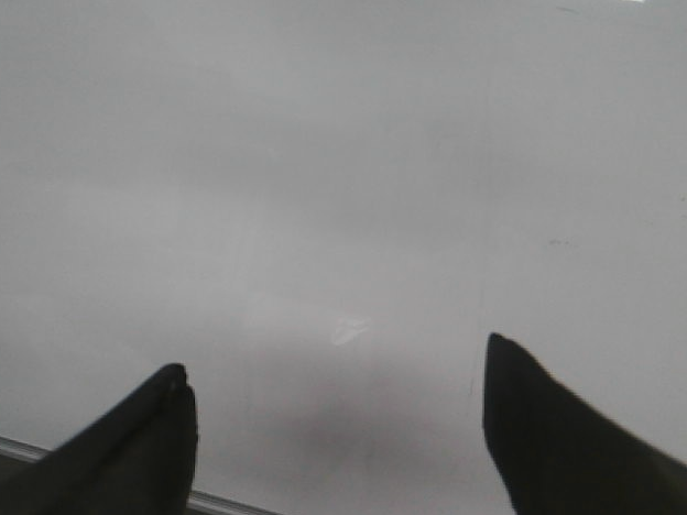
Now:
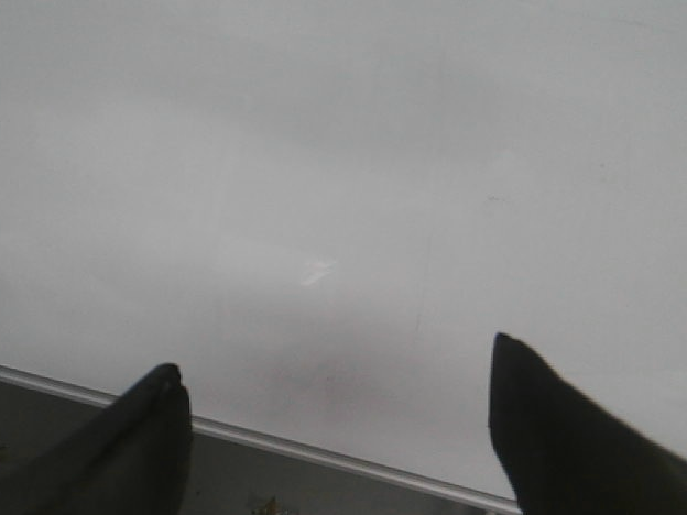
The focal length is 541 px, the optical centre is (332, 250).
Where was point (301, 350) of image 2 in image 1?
[334, 419]
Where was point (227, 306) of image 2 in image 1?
[251, 369]
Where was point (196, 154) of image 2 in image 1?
[218, 201]
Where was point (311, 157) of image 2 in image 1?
[343, 200]
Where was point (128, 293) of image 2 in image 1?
[144, 356]
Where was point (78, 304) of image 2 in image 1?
[91, 369]
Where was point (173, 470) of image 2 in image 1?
on the gripper
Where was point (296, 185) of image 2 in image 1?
[327, 232]
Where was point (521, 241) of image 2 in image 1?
[588, 290]
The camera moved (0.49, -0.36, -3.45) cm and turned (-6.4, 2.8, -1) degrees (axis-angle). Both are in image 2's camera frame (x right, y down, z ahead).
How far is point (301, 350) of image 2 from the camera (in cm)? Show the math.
Match in image 1: (334, 419)
Lens distortion: small
With the camera's turn undone = (334, 419) rotated by (6.4, -2.8, 1) degrees = (305, 355)
Disparity in y = 355 - 350 = 5 px, too small to triangulate
Depth by eye ≈ 38.5 cm
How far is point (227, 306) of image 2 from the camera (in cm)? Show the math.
Match in image 1: (251, 369)
Lens distortion: small
With the camera's turn undone = (251, 369) rotated by (6.4, -2.8, 1) degrees = (224, 306)
Disparity in x = 224 - 227 = -3 px, too small to triangulate
Depth by eye ≈ 37.6 cm
